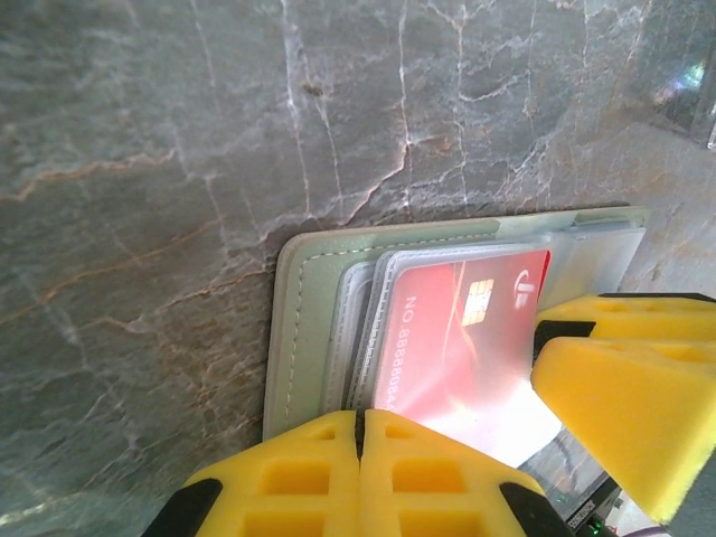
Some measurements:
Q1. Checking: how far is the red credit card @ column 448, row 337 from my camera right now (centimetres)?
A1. ~10.0 centimetres.

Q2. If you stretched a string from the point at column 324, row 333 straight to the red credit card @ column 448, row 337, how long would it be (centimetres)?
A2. ~3.2 centimetres.

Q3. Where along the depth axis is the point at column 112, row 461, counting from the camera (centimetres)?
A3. ~6.8 centimetres.

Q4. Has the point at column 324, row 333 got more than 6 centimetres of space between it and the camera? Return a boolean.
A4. True

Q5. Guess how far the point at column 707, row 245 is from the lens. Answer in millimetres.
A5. ~279 millimetres.

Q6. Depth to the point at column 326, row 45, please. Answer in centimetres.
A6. ~6.3 centimetres.

